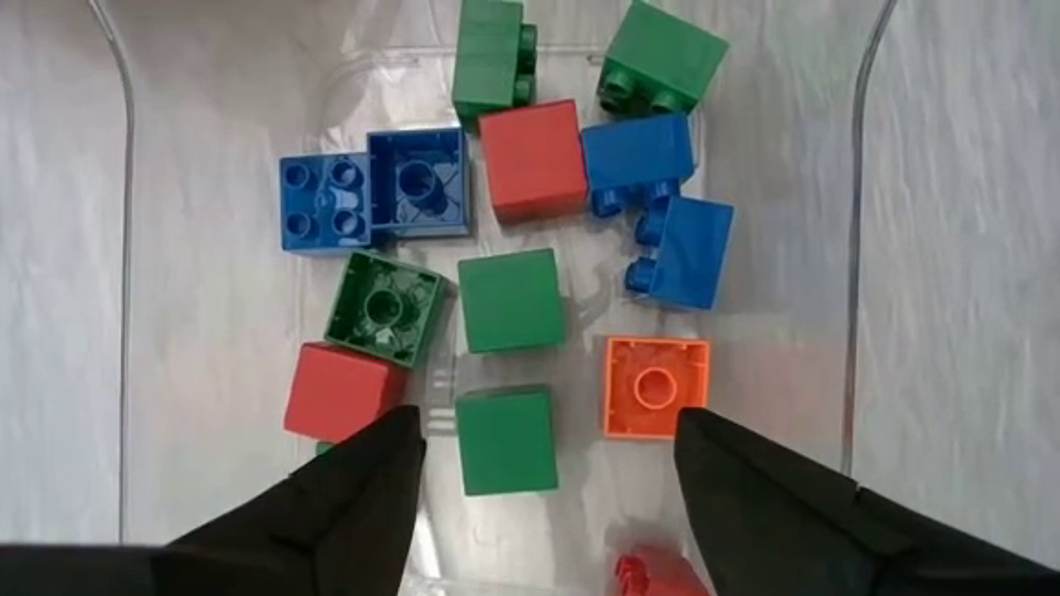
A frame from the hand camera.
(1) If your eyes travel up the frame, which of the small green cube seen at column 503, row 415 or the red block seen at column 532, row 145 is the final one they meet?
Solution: The red block.
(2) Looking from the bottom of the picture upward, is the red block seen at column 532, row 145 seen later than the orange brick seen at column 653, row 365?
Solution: Yes.
